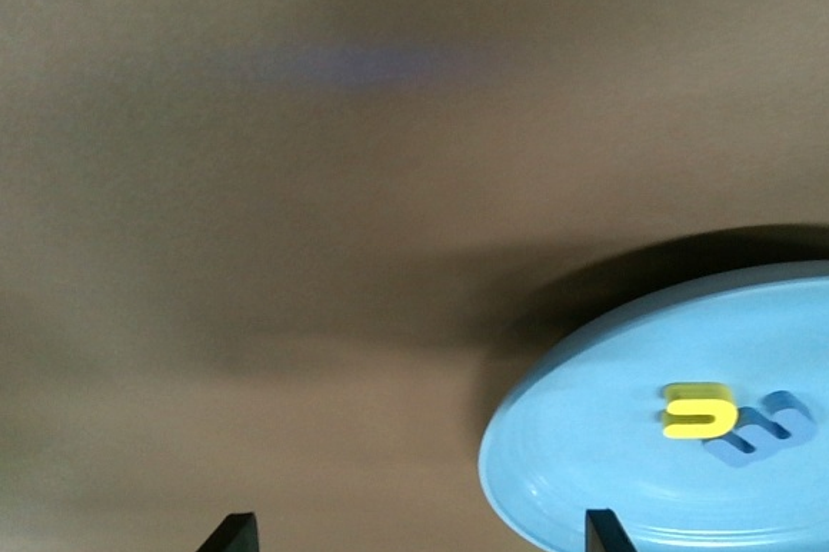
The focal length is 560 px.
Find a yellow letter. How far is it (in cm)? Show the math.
Position in the image: (701, 408)
Opposite edges: (666, 411), (736, 411)
Apparent size = 736 - 666 = 70 px
True size: about 2.4 cm
Distance from the camera = focal length * true size / apparent size = 560 * 2.4 / 70 = 19.2 cm
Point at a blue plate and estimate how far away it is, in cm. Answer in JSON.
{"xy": [818, 335], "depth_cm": 17.2}
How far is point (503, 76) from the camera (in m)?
0.131
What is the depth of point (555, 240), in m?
0.163
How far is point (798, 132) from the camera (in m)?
0.133
